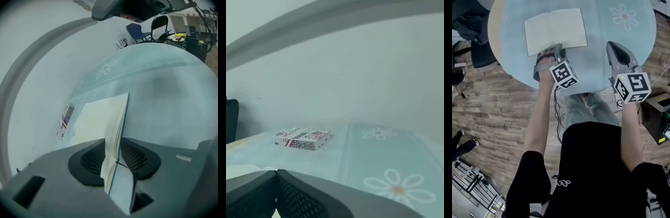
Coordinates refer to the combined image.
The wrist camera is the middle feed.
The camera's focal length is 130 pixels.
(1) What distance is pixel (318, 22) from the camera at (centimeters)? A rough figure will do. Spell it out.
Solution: Eighty-four centimetres.
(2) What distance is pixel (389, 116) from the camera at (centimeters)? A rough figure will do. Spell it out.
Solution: Eighty-seven centimetres.
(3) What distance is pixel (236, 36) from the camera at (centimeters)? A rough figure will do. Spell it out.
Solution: Seventy-seven centimetres.
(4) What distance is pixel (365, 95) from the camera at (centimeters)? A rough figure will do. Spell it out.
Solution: Eighty-eight centimetres.
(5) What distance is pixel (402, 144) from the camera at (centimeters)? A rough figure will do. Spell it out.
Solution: Fifty-one centimetres.
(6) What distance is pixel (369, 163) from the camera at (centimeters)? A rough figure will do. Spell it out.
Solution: Forty-one centimetres.
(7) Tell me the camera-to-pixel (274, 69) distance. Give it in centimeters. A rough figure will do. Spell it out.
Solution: Ninety-four centimetres.
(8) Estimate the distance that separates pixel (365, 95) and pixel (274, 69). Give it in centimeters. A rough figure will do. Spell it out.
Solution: Sixty-seven centimetres.
